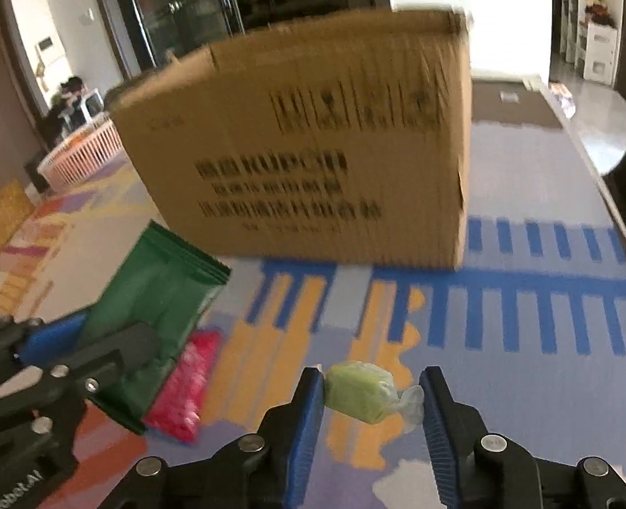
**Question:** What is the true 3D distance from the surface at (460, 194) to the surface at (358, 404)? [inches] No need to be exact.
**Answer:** Approximately 5in.

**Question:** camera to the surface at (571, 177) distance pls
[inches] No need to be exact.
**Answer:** Approximately 10in.

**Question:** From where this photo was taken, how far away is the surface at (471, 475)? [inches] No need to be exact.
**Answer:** Approximately 2in.

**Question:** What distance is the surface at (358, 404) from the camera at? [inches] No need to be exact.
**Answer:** Approximately 4in.

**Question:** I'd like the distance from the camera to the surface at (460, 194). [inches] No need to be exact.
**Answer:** Approximately 7in.

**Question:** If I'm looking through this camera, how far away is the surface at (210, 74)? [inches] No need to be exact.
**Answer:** Approximately 7in.

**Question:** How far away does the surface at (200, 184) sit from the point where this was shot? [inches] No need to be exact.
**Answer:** Approximately 9in.

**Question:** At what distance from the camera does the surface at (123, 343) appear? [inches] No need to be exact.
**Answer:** Approximately 5in.

